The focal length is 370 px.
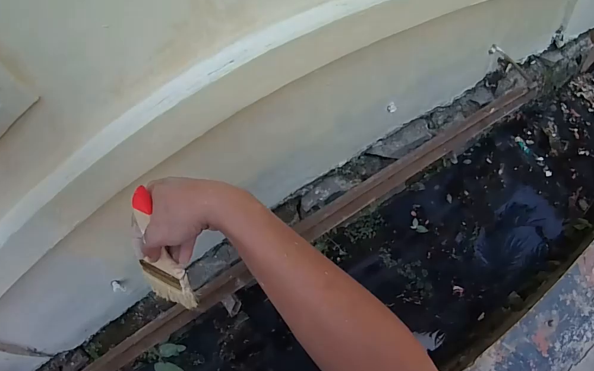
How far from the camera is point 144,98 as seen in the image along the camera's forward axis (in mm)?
390

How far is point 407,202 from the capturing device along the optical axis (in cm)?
99.8

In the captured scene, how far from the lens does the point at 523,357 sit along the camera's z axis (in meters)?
0.516

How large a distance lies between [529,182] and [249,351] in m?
0.961

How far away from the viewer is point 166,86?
0.398 meters

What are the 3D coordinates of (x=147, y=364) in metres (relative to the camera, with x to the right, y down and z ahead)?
(-0.416, 0.466, 0.842)

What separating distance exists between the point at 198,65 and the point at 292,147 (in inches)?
10.46

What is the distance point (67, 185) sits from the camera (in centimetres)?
38.1

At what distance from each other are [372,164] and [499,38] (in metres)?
0.463

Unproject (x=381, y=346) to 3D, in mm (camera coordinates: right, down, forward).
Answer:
(64, 121, 253)

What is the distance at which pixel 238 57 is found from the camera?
1.379 ft

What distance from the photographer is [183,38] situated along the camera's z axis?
0.380 metres

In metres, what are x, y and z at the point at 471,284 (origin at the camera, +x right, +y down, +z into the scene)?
(0.463, 0.251, 0.865)

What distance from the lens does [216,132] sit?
489 mm

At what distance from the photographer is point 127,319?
745mm

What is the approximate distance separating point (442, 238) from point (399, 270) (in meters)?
0.155

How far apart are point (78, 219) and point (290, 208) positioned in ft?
1.541

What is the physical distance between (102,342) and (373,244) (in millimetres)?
745
